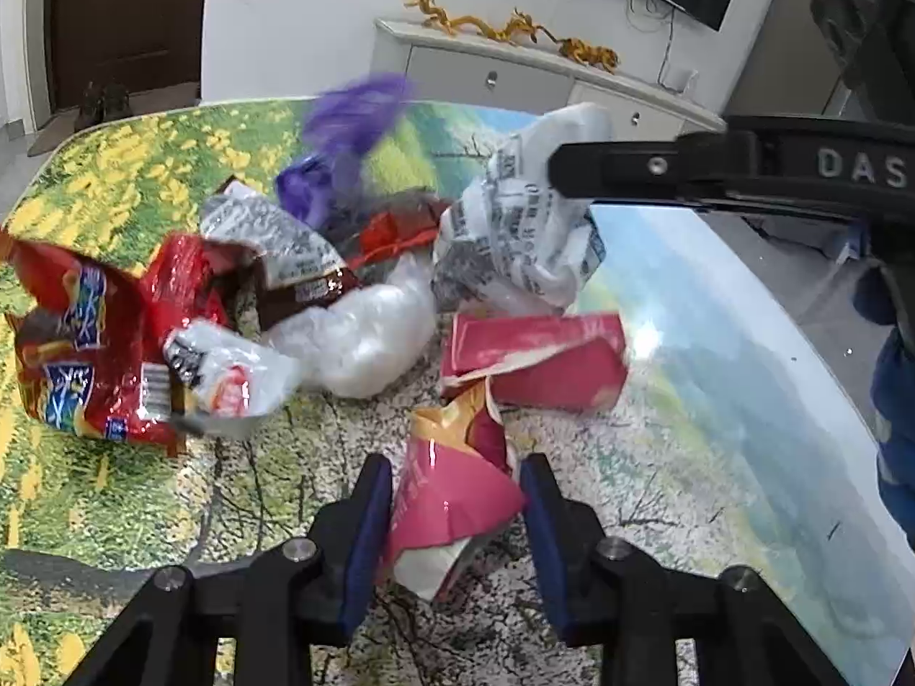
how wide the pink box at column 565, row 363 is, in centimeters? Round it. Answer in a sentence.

Measured across, the pink box at column 565, row 363 comes to 3 centimeters.

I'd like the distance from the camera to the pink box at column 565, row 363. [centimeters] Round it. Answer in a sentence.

The distance between the lens and the pink box at column 565, row 363 is 16 centimeters.

